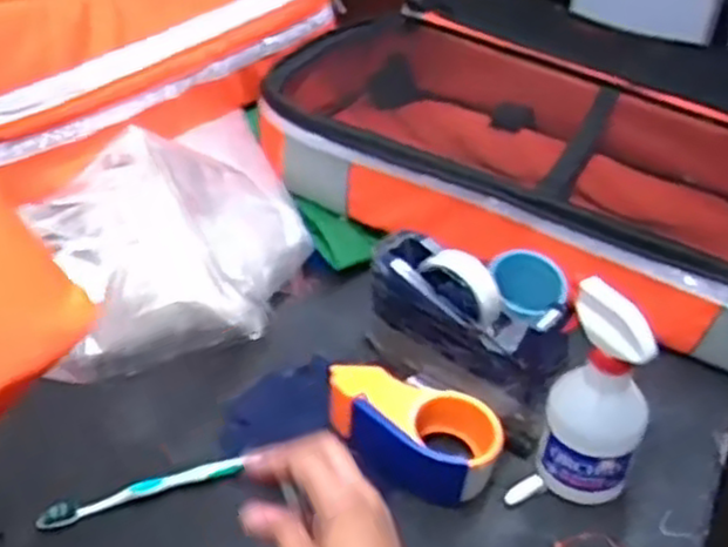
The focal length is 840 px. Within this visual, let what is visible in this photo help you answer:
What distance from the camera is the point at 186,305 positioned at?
0.832m

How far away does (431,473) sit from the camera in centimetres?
67.9

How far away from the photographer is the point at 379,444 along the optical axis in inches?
27.56

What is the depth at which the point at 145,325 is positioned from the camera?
0.832 meters

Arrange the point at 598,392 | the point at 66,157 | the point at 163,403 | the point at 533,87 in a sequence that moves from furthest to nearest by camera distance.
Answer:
the point at 533,87
the point at 66,157
the point at 163,403
the point at 598,392

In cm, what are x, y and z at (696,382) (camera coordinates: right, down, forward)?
(33.2, 10.8, 81.5)

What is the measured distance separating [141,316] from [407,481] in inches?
12.59

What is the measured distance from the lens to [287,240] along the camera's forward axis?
83.8cm

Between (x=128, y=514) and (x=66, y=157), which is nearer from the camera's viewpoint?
(x=128, y=514)

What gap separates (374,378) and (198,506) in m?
0.179

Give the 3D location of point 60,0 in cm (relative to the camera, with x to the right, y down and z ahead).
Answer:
(-30.9, -27.7, 89.6)

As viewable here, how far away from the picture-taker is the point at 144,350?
2.693 feet

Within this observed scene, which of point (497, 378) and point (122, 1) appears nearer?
point (497, 378)

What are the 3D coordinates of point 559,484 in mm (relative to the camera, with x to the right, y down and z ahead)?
(166, 179, 696)

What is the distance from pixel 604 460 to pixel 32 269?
46.8 cm

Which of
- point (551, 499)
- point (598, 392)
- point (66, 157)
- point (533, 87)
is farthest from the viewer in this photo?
point (533, 87)

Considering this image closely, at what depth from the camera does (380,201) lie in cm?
92.2

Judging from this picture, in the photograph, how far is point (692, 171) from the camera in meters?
1.030

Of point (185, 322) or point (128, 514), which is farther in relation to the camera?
point (185, 322)

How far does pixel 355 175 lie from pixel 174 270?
213mm

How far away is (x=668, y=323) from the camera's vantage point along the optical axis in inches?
32.62

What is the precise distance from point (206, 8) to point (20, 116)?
0.299 meters

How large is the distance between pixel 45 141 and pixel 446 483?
531 mm
